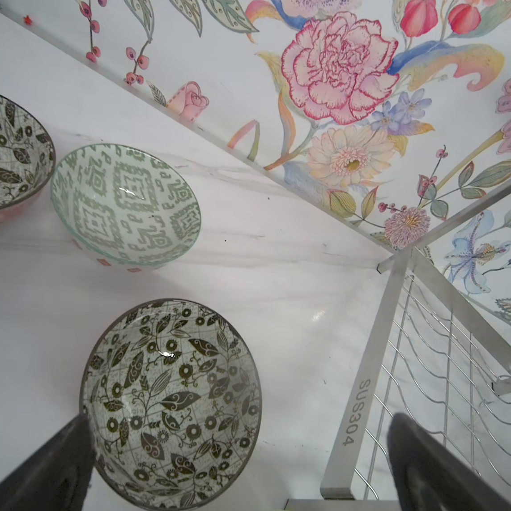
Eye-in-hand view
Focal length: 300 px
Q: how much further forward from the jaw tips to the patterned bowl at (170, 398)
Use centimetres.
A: about 10.2 cm
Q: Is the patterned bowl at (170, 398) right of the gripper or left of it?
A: left
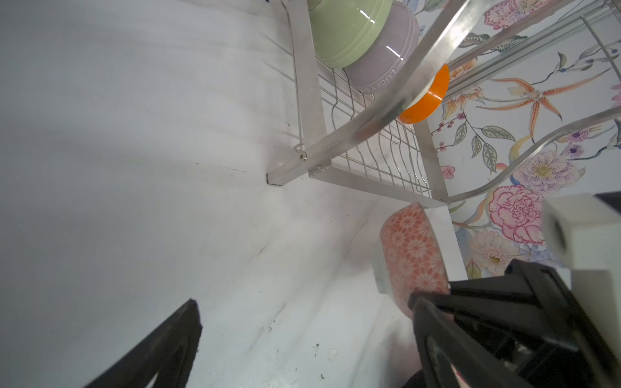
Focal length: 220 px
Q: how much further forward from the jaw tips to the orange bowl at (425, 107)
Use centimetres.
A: about 34.8 cm
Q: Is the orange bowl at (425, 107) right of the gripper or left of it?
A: right
